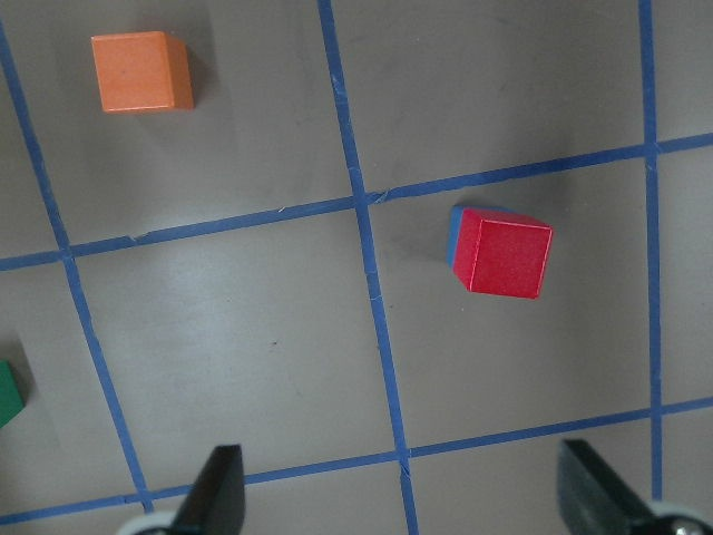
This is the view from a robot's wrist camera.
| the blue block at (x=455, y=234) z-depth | 40.0 centimetres |
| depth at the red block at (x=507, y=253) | 33.3 centimetres |
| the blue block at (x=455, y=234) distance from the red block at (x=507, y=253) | 7.2 centimetres |
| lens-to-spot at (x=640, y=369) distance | 46.2 centimetres |
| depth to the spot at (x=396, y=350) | 45.2 centimetres |
